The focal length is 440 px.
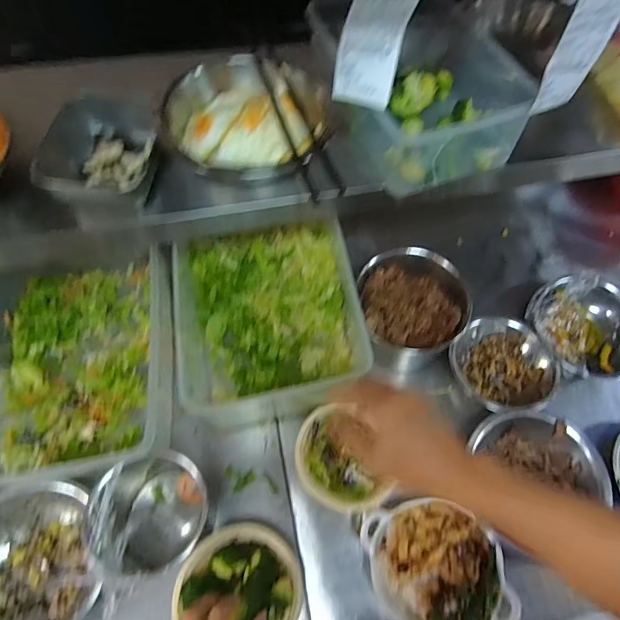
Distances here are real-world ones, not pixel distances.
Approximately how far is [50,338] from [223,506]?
0.379 metres

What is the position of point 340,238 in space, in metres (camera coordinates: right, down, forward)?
(0.052, -0.109, 0.668)

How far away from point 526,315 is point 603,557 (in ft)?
1.494

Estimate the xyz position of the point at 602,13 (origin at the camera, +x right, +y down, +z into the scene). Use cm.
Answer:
(25.8, -26.1, 35.7)

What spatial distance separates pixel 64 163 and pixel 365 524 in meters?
0.532

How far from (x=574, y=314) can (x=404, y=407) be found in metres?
0.482

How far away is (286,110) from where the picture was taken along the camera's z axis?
492 millimetres

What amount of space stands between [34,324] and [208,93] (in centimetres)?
46.9

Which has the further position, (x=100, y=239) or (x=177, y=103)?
(x=100, y=239)

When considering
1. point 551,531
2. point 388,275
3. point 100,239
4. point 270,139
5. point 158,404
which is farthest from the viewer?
point 100,239

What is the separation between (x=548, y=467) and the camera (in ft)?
1.934

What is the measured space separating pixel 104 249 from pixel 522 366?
72.3 centimetres

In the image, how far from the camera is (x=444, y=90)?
55.2 centimetres

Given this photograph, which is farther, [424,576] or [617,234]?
[617,234]

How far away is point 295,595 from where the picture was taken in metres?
0.522

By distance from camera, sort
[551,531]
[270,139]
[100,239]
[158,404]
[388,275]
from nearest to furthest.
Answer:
[551,531], [270,139], [158,404], [388,275], [100,239]

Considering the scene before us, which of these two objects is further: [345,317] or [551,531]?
[345,317]

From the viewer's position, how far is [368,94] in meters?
0.424

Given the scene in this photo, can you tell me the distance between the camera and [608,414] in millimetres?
658

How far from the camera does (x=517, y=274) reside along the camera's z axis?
0.796 meters

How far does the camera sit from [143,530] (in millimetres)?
615

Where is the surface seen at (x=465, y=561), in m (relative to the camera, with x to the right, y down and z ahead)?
(0.195, 0.311, 0.511)

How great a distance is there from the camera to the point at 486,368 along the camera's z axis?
0.670 meters
